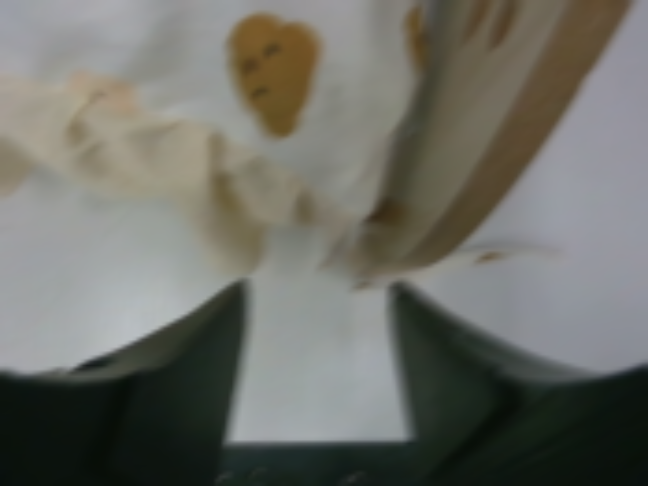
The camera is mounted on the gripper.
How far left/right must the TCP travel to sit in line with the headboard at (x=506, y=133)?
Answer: Right by 4.5cm.
